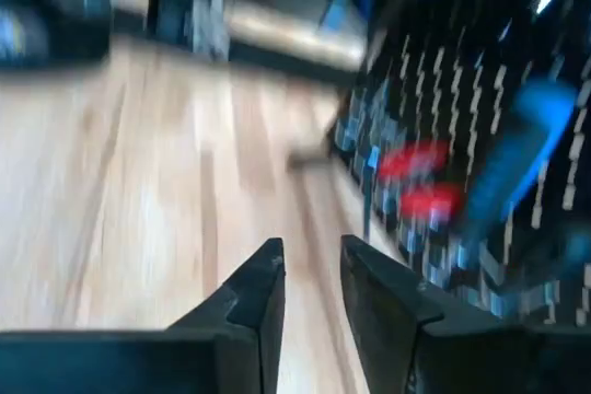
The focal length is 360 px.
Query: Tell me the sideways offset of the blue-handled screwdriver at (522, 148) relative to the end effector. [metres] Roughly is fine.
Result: Right 0.14 m
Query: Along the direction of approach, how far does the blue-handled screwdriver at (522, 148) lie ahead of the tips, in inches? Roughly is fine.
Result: 5 in
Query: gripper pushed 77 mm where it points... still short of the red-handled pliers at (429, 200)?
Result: Yep
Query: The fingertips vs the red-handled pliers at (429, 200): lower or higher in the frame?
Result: Lower
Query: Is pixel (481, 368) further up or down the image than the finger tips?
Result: Down
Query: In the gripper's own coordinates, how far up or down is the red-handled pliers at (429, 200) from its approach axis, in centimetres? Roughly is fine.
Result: Down 4 cm
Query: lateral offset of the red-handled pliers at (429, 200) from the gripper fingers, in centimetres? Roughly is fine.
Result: Right 11 cm
